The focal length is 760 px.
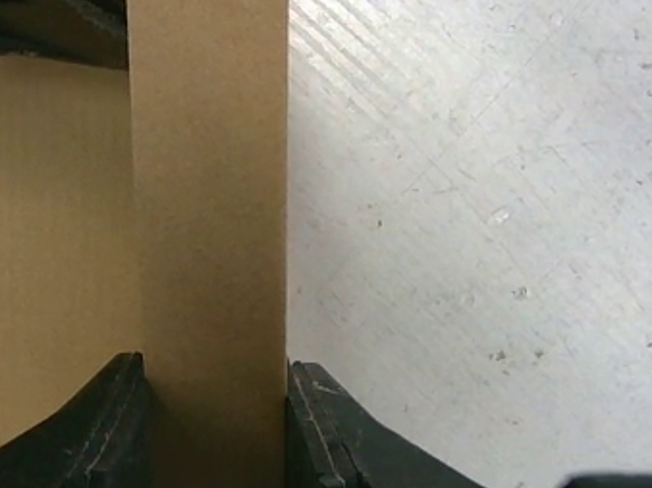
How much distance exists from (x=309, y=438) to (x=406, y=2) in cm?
12.7

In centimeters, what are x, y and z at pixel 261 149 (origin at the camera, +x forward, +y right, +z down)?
(11.5, -1.0, -1.4)

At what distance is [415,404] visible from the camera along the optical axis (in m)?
0.212

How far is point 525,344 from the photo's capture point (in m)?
0.211

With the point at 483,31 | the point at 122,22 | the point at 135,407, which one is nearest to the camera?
the point at 135,407

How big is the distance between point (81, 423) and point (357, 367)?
11.9 centimetres

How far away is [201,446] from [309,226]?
0.087 m

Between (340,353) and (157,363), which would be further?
(340,353)

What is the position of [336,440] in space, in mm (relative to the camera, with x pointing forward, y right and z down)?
(96, 1, 25)

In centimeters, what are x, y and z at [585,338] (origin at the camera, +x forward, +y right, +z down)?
(21.2, 6.8, 2.5)

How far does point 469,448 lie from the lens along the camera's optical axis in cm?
21.6

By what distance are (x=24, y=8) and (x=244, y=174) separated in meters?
0.048

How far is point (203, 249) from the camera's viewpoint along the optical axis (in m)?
0.117

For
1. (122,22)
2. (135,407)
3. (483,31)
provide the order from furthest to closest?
(483,31) → (122,22) → (135,407)

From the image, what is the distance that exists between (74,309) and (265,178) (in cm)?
10.5

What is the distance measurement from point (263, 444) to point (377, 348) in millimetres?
87

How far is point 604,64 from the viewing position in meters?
0.198

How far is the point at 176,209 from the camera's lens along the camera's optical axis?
0.380ft

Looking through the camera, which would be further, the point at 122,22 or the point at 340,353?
the point at 340,353

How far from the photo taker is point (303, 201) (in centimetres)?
19.9

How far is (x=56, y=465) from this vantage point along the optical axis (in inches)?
3.25

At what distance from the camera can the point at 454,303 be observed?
207 mm
